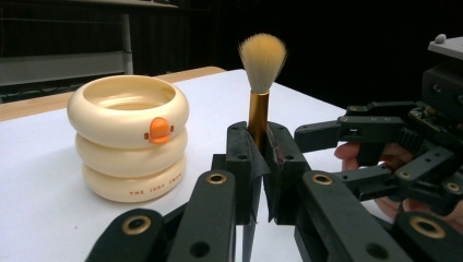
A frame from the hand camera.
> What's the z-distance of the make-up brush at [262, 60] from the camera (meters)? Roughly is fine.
0.09 meters.
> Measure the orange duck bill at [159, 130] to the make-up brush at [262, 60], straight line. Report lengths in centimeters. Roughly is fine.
13 centimeters.
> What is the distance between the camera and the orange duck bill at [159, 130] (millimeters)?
190 millimeters.
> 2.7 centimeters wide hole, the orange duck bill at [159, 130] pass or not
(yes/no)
Yes.
